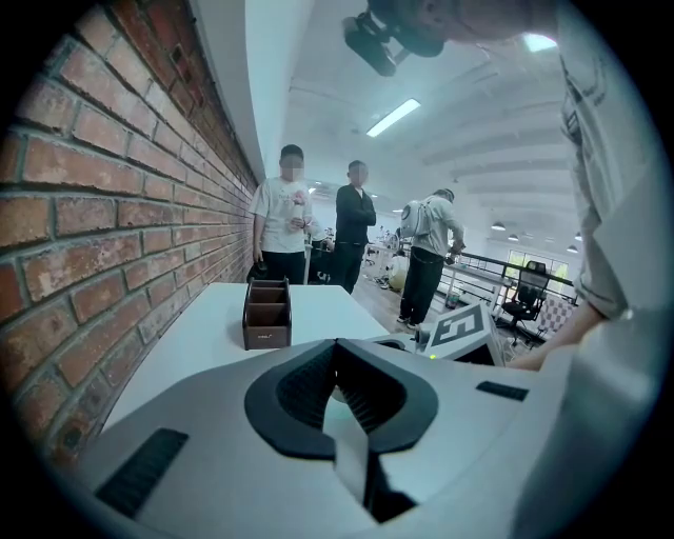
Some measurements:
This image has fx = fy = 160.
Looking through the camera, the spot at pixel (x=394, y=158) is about 3243 millimetres away.
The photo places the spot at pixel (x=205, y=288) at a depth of 504 millimetres.
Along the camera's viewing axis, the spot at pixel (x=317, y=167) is 3013 millimetres out.
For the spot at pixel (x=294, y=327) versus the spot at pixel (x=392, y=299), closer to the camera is the spot at pixel (x=294, y=327).
